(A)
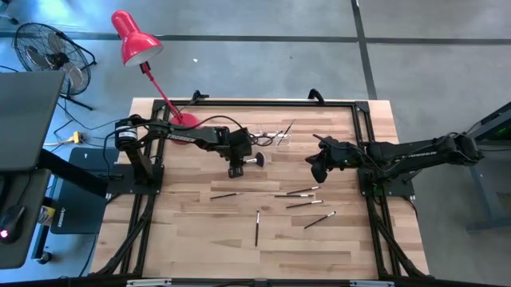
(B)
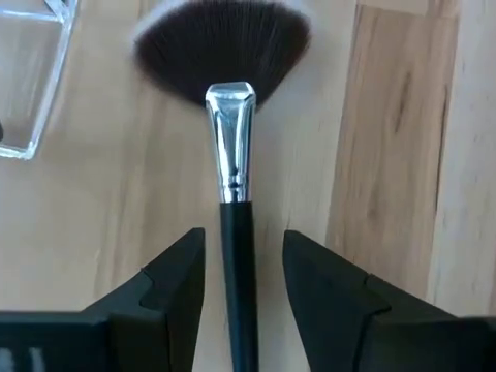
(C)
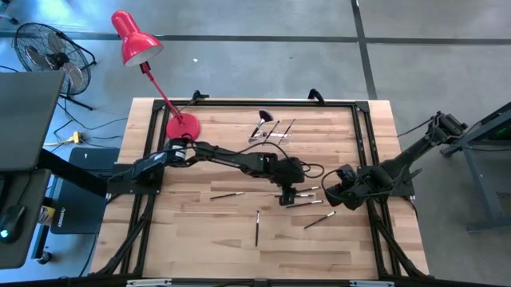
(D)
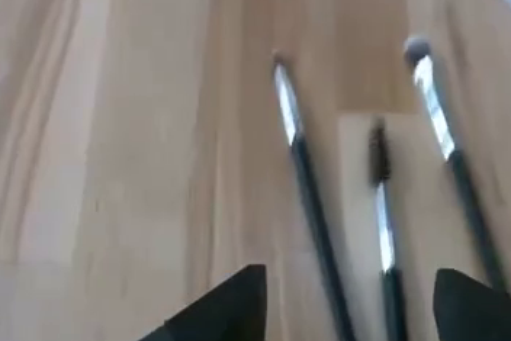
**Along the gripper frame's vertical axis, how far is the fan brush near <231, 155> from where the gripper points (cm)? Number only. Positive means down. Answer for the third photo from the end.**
-2.5

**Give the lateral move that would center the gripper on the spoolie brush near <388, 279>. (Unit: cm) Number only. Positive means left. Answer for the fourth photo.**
-1.3

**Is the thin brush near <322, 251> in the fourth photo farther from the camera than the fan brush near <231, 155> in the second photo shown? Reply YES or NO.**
YES

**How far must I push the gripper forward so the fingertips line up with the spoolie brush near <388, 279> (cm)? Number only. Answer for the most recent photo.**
4.2

